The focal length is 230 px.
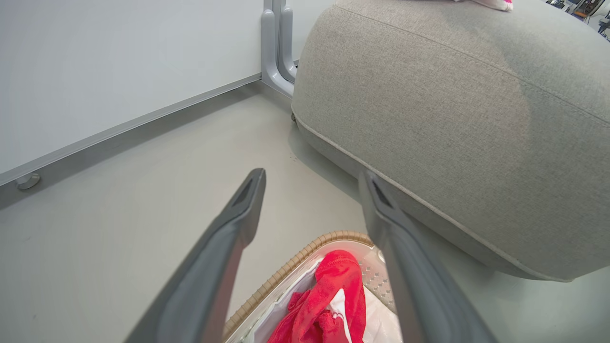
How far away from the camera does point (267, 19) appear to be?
54.0 centimetres

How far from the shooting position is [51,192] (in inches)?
14.68

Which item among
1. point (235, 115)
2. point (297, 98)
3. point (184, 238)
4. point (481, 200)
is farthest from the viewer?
point (235, 115)

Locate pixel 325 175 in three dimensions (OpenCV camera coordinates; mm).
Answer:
(45, 24, 514)

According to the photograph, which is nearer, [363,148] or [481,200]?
[481,200]

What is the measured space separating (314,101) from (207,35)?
26.6 cm

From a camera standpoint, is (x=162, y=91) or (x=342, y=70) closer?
(x=342, y=70)

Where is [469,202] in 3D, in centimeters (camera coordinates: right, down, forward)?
(22.3, 5.3, 31.4)

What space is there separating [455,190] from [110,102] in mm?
571

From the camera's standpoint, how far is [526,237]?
0.938ft

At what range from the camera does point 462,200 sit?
319 mm

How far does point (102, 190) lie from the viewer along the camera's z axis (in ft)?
1.292

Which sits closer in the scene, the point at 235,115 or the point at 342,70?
the point at 342,70

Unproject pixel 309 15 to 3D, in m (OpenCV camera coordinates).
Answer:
(0.011, -0.415, 0.644)

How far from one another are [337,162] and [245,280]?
256mm

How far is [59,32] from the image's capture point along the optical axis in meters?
0.293

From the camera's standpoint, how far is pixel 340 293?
0.815 ft

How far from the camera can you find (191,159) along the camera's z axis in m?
0.474

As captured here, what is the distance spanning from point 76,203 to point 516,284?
763 mm

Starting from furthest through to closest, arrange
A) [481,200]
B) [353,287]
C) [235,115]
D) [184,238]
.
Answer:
1. [235,115]
2. [184,238]
3. [481,200]
4. [353,287]

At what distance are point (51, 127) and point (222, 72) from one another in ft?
1.065

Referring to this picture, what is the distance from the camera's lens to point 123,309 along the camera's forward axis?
29.1 centimetres

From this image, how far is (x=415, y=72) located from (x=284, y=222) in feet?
1.016
